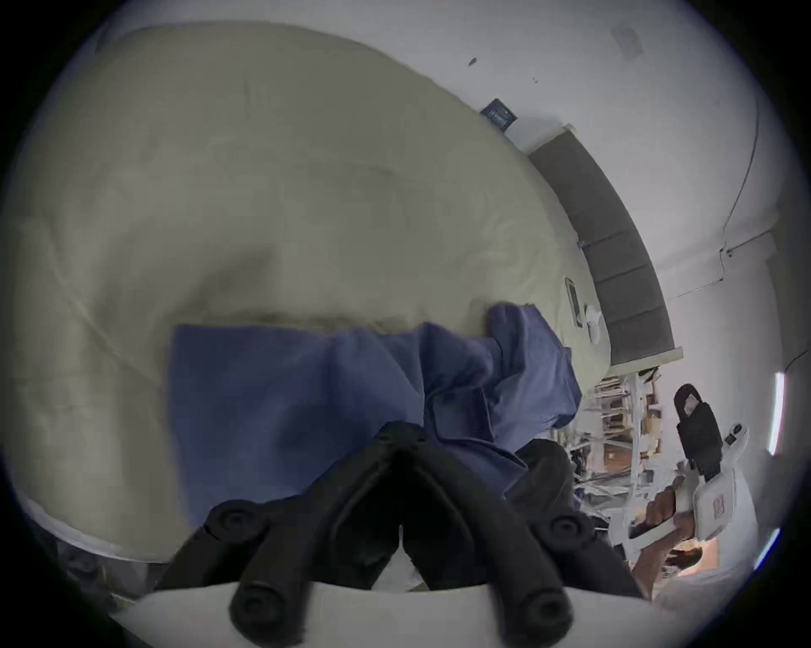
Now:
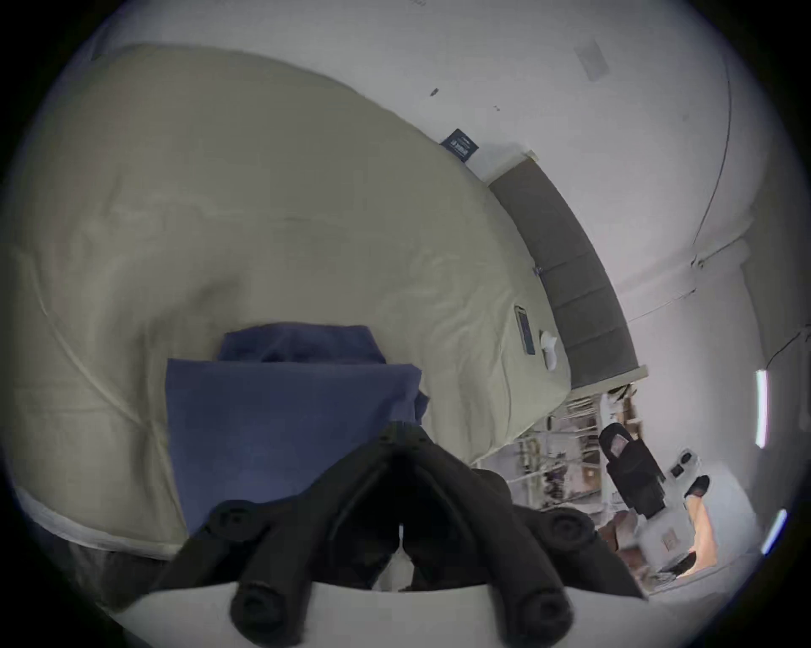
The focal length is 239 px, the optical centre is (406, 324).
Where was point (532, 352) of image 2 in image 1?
[580, 325]
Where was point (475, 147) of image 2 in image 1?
[514, 118]
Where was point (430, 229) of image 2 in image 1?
[493, 193]
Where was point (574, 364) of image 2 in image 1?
[614, 341]
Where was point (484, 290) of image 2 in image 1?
[542, 258]
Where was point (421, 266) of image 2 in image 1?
[493, 228]
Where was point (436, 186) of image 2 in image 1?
[488, 152]
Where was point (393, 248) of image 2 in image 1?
[469, 208]
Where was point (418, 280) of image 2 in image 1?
[494, 242]
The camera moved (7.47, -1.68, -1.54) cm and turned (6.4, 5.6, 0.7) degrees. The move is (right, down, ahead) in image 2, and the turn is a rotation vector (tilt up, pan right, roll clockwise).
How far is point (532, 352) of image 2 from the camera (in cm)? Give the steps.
Match in image 1: (580, 325)
Lens distortion: too large to triangulate
Estimated depth ~ 62.5 cm
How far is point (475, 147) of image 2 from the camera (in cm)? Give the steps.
Match in image 1: (514, 118)
Lens distortion: too large to triangulate
Estimated depth ~ 98.0 cm
